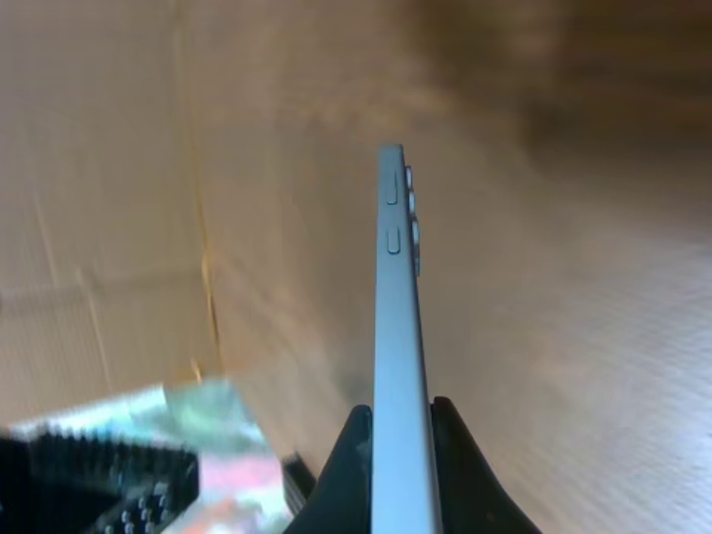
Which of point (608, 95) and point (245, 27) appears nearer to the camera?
point (608, 95)

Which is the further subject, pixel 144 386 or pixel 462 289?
pixel 144 386

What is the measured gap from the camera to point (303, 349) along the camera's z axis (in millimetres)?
486

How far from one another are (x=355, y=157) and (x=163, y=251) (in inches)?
22.72

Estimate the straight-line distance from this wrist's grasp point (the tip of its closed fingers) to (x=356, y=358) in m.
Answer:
0.287

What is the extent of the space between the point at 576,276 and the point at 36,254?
0.773m

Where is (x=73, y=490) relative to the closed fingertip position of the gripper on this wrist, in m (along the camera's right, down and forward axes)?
(-0.098, 0.038, 0.067)

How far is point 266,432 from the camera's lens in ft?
2.273

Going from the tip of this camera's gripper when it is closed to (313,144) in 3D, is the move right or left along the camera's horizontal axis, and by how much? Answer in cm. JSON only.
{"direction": "left", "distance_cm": 3.8}

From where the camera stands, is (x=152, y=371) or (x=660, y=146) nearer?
(x=660, y=146)

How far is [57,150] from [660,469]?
79.0 centimetres

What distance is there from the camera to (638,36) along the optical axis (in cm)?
14.7

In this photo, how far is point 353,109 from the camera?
0.313 m

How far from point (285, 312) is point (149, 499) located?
36.0 centimetres

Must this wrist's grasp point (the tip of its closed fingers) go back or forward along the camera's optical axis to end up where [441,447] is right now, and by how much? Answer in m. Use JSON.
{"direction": "back", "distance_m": 0.017}

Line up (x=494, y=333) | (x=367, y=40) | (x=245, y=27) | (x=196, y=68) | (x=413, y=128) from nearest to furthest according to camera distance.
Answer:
(x=494, y=333) → (x=413, y=128) → (x=367, y=40) → (x=245, y=27) → (x=196, y=68)

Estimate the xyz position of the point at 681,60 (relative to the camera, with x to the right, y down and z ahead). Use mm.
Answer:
(98, -62, 137)

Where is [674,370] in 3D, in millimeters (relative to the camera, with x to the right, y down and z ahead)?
(109, 35, 157)

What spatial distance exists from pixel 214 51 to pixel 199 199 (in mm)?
285

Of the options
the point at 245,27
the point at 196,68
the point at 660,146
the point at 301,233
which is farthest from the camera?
the point at 196,68

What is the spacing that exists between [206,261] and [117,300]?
148mm

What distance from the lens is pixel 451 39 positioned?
22.2cm

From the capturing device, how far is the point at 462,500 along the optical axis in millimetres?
63

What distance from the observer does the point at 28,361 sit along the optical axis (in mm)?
761

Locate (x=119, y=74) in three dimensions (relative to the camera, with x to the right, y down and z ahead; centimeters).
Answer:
(-33.8, -27.6, 70.9)

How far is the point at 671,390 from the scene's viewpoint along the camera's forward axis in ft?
0.520

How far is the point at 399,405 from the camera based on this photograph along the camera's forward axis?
6.6 cm
